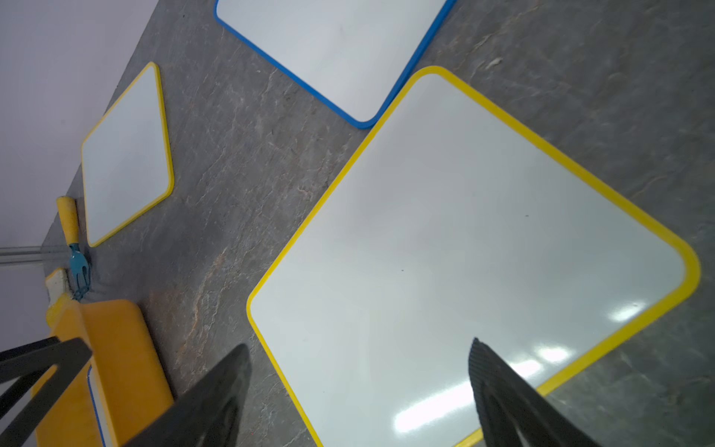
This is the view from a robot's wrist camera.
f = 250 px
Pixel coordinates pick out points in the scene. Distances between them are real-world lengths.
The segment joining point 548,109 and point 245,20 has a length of 0.350 m.
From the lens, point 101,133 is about 0.493 m away.
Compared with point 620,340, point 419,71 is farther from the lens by 0.064 m.
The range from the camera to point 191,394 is 0.070 m.
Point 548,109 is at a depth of 0.171 m.
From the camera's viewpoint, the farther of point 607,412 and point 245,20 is point 245,20.
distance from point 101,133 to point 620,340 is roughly 0.778 m
